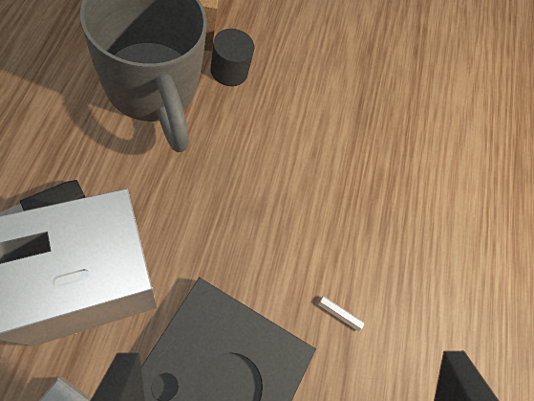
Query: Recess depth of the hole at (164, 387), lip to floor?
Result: About 0.3 inches
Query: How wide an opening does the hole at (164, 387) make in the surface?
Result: About 0.6 inches
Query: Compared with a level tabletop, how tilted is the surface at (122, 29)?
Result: About 86 degrees
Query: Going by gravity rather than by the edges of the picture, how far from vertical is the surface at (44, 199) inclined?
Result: About 90 degrees
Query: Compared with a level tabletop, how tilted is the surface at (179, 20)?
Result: About 88 degrees
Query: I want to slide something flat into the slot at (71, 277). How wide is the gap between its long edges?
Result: About 0.2 inches
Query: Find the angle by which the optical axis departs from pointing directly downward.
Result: About 23 degrees
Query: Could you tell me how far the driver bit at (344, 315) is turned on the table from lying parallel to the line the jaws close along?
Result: About 31 degrees
